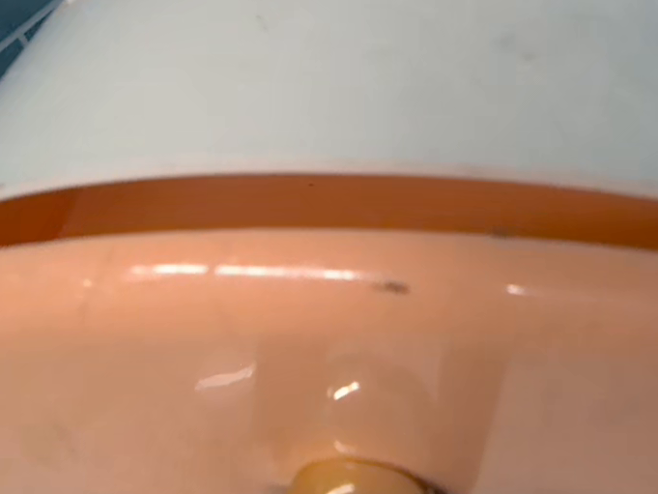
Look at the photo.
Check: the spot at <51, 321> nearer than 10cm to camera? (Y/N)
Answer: Y
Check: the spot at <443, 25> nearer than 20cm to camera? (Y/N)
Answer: Y
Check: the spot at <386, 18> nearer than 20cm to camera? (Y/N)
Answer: Y
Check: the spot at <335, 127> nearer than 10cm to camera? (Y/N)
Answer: Y
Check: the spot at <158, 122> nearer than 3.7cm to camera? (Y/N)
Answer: N
